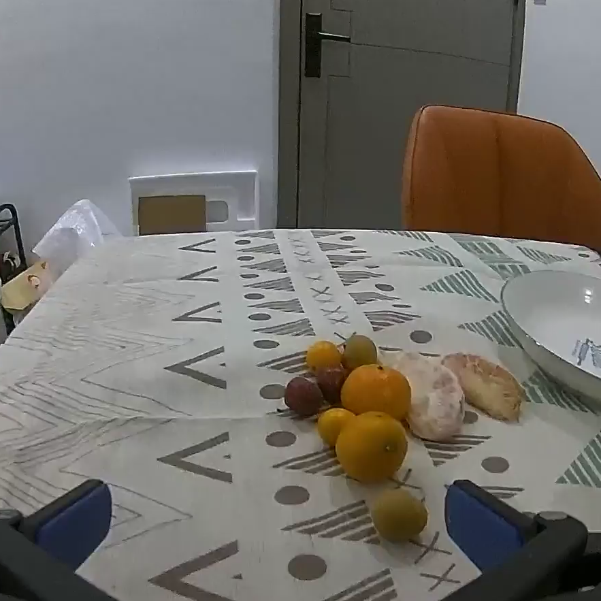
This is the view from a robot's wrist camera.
Work out whether the green fruit at pixel (400, 516) or the rack is the more distant one. Return JSON. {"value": "rack"}
Width of the green fruit at pixel (400, 516) greater than 0.04 m? Return JSON. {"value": false}
